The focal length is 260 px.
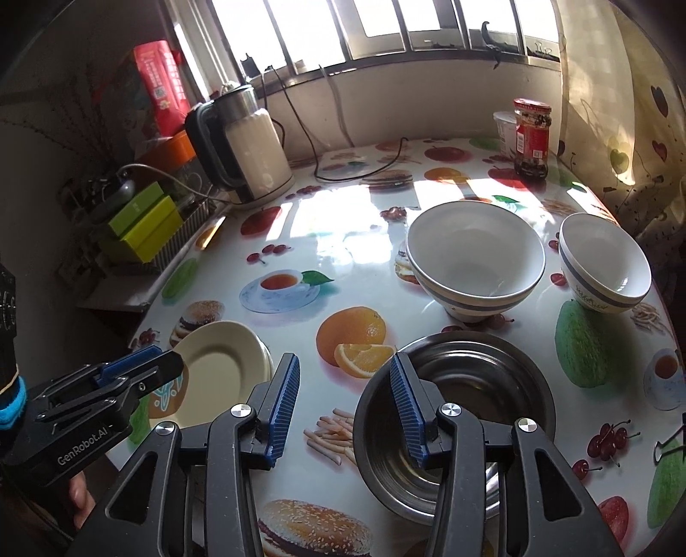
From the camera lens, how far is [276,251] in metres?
0.360

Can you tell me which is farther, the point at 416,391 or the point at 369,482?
the point at 369,482

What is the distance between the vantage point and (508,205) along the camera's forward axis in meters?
0.300

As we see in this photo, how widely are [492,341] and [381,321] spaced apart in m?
0.106

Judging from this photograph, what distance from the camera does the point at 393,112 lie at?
0.509m

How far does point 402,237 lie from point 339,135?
43.1cm

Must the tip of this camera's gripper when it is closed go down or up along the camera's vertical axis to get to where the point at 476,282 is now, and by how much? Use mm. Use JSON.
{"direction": "up", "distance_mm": 44}

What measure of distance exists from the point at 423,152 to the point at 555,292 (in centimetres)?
40.3

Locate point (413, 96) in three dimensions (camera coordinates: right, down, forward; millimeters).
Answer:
(163, -445, 466)

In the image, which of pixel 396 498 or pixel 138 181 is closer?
pixel 396 498

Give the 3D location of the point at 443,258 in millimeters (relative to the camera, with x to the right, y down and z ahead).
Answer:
(86, -28, 213)

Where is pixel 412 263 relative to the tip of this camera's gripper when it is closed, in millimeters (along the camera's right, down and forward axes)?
(47, -56, 48)

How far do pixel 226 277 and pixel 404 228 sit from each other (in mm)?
255

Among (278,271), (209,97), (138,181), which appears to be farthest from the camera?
(209,97)

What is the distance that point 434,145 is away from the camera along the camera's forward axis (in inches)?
19.45

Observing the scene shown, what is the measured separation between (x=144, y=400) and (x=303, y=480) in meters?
0.242

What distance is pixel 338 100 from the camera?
51.0cm

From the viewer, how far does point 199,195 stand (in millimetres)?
568

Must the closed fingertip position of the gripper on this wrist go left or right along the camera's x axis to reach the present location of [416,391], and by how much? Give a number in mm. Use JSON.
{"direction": "right", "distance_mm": 24}

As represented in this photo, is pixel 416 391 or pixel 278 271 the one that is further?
pixel 278 271

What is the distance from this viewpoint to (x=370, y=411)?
0.153 m

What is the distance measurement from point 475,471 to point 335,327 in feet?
0.681

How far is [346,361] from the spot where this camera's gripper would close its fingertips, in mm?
96

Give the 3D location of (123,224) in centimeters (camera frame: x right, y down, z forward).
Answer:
(-46.1, -14.0, 39.8)

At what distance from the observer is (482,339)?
16.0cm

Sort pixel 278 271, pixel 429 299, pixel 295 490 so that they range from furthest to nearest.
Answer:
pixel 278 271
pixel 429 299
pixel 295 490

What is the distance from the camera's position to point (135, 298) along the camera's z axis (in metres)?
0.418
